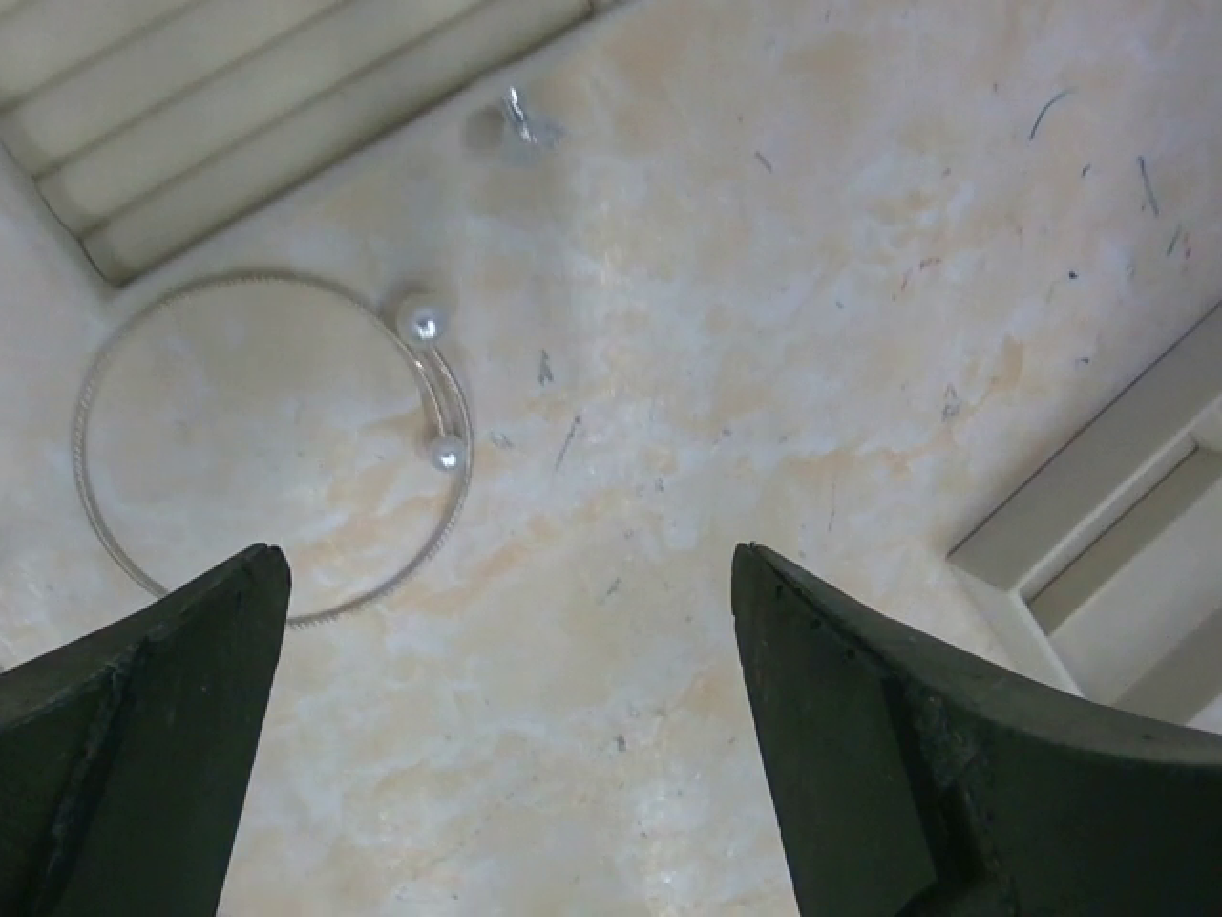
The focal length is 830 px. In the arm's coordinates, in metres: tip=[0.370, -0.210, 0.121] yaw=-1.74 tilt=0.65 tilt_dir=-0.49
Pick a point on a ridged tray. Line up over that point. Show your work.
Ridged tray: pixel (256, 77)
Where the gripper would land: (425, 435)
Offset right in the picture ≈ -0.042 m
Offset up in the picture ≈ 0.093 m
Picture right, in the arm's axes = (cos(yaw), sin(yaw)) = (cos(-1.74), sin(-1.74)) = (-0.168, -0.986)
Picture up, in the arm's axes = (-sin(yaw), cos(yaw)) = (0.986, -0.168)
Move = offset right × picture right + offset up × picture up = -0.042 × (-0.168, -0.986) + 0.093 × (0.986, -0.168) = (0.099, 0.026) m
New position = tip + move = (0.370, -0.210) + (0.099, 0.026) = (0.469, -0.184) m
Distance to move = √(0.099² + 0.026²) = 0.102 m
Lined up already (within 0.02 m)? 0.102 ≥ 0.02, so no
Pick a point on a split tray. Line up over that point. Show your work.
Split tray: pixel (1106, 449)
Where the gripper would land: (425, 435)
Offset right in the picture ≈ 0.251 m
Offset up in the picture ≈ -0.016 m
Picture right, in the arm's axes = (cos(yaw), sin(yaw)) = (cos(-1.74), sin(-1.74)) = (-0.168, -0.986)
Picture up, in the arm's axes = (-sin(yaw), cos(yaw)) = (0.986, -0.168)
Move = offset right × picture right + offset up × picture up = 0.251 × (-0.168, -0.986) + (-0.016) × (0.986, -0.168) = (-0.058, -0.245) m
New position = tip + move = (0.370, -0.210) + (-0.058, -0.245) = (0.312, -0.455) m
Distance to move = √((-0.058)² + (-0.245)²) = 0.252 m
Lined up already (within 0.02 m)? 0.252 ≥ 0.02, so no
